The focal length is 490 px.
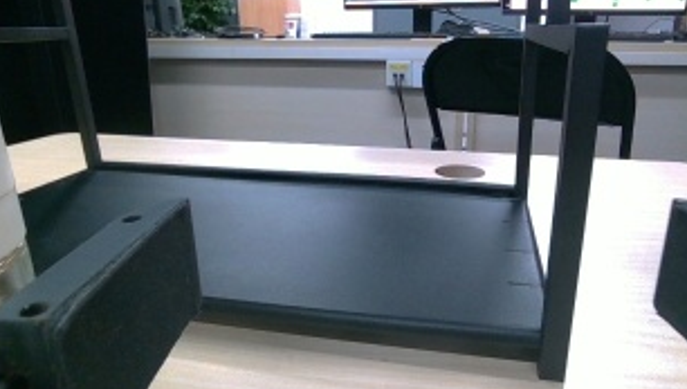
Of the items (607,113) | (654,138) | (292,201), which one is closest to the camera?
(292,201)

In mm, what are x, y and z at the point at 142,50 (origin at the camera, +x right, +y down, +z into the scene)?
(-597, -431, 1498)

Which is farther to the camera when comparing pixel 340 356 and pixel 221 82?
pixel 221 82

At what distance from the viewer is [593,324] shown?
22.8cm

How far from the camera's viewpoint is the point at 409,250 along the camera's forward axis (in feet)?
0.932

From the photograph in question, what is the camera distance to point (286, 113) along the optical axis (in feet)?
5.732

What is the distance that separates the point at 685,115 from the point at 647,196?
122.6 centimetres

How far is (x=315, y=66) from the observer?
1671 millimetres

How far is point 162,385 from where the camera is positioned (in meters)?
0.202

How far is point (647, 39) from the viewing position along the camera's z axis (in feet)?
4.633

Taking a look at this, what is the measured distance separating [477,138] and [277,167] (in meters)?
1.153

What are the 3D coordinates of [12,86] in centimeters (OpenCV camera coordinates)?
(-97.0, -31.8, 150.3)

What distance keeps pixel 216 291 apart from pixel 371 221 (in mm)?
118

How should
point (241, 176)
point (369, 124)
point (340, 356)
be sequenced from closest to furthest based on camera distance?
point (340, 356) < point (241, 176) < point (369, 124)

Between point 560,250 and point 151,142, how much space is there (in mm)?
568

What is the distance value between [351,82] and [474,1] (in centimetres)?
58.6

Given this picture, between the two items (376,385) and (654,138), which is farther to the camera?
(654,138)

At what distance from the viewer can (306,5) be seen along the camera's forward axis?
338.1 centimetres

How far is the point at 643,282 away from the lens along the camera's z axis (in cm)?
26.5

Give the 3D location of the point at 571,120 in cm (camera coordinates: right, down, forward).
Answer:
(7.6, -2.5, 15.6)

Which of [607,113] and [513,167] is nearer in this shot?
[513,167]

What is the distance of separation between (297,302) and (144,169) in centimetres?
27.6

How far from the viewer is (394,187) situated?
1.285ft
